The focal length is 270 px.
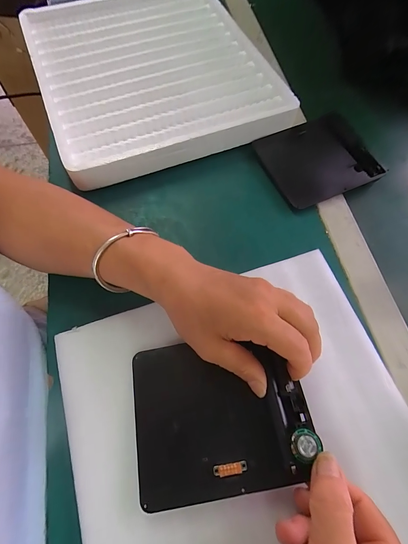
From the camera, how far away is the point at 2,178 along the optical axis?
24.6 cm

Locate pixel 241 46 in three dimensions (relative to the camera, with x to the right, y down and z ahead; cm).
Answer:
(5.4, -32.6, 39.7)

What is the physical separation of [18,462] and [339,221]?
0.37m

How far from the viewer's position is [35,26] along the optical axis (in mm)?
381

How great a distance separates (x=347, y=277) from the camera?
0.29 metres

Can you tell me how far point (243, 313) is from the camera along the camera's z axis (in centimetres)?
18.5

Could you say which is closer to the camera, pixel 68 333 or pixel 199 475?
pixel 199 475

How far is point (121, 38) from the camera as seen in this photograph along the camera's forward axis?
15.42 inches

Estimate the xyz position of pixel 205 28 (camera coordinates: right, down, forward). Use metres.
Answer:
(0.002, -0.370, 0.419)

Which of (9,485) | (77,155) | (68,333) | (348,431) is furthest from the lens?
(77,155)

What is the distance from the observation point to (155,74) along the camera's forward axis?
0.37 metres

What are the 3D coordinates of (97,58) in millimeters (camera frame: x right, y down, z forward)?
(-144, -288, 372)

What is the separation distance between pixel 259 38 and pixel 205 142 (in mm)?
280

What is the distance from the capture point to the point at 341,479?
0.557 feet

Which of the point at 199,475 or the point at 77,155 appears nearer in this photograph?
the point at 199,475

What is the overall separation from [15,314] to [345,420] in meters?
0.29

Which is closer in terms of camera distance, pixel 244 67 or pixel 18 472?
pixel 18 472

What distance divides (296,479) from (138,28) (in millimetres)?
567

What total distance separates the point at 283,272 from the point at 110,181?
218 mm

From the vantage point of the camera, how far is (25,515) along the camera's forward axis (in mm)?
190

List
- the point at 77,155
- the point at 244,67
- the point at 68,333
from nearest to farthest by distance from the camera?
the point at 68,333 < the point at 77,155 < the point at 244,67

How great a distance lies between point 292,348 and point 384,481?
122 millimetres

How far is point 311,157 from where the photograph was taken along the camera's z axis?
0.34 m
